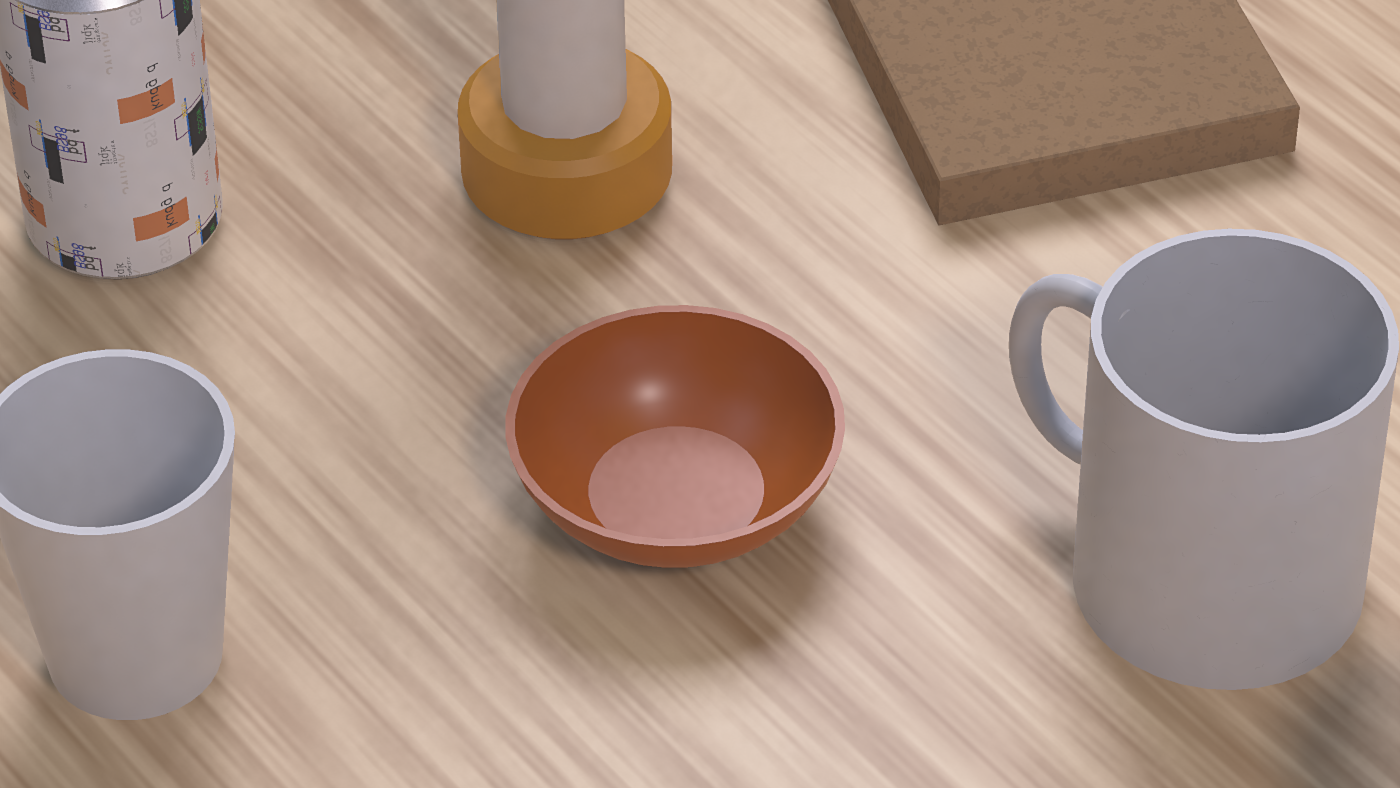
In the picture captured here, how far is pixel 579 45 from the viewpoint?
1.448 metres

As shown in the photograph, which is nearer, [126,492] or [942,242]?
[126,492]

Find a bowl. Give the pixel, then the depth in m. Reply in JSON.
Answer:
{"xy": [675, 433], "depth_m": 1.421}

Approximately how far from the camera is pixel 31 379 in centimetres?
131.5

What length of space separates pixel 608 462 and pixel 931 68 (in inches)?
7.90

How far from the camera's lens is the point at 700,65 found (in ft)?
5.099

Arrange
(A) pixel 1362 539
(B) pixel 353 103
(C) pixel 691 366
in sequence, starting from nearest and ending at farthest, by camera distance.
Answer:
(A) pixel 1362 539
(C) pixel 691 366
(B) pixel 353 103

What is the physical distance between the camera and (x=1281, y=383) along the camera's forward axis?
1.371m

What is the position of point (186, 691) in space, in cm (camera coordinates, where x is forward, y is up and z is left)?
(134.3, -8.9, 15.4)

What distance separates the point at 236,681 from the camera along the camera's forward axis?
135.4 centimetres

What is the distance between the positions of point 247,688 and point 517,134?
228 millimetres

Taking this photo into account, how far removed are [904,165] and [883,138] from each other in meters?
0.015

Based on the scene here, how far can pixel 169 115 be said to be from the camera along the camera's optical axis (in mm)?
1437

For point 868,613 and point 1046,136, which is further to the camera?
point 1046,136

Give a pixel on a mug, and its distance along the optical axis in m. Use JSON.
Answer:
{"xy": [1211, 508], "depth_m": 1.294}

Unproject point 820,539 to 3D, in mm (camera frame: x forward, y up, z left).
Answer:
(1393, -45, -37)

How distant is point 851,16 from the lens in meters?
1.549

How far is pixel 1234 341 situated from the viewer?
1365 millimetres

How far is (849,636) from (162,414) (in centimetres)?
21.9
